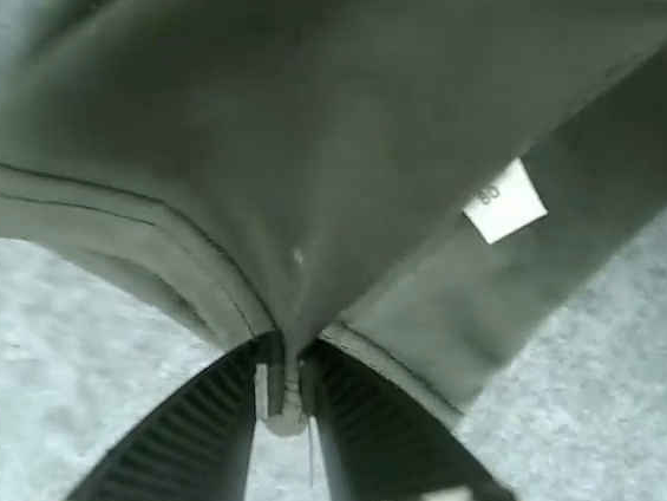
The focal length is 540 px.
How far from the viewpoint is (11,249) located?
0.152 m

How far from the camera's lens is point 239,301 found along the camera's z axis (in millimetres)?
147

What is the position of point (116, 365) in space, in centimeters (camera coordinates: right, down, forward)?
(-7.0, 3.7, 17.0)

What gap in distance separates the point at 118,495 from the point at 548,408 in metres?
0.147

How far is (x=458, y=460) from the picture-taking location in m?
0.088

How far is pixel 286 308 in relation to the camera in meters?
0.147

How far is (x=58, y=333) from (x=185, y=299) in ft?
0.157

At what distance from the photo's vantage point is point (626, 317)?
6.56 inches

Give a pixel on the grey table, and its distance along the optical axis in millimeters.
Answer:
(39,337), 164 millimeters

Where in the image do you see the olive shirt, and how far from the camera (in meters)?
(299, 114), 0.140 meters

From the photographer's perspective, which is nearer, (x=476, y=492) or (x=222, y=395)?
(x=476, y=492)

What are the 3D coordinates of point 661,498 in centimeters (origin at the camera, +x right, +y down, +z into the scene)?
(12.1, 9.2, 20.4)

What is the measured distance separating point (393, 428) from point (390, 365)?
0.063m

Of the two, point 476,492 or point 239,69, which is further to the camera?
point 239,69

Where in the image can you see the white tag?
(504, 200)

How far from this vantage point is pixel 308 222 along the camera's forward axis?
0.475ft

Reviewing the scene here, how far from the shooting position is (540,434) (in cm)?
18.9

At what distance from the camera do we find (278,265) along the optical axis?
146mm

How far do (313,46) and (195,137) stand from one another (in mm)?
38

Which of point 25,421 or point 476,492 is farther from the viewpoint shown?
point 25,421
